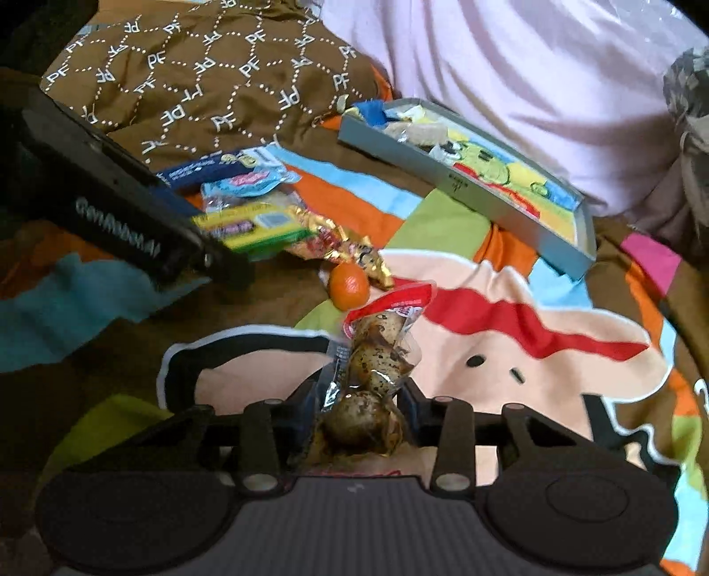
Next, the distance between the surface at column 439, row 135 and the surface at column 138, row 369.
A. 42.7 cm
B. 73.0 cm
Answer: A
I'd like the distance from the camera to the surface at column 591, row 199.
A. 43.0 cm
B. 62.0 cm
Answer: A
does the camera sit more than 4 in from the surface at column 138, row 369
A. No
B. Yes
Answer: B
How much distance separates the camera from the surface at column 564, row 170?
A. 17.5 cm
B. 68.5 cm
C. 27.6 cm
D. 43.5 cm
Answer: D
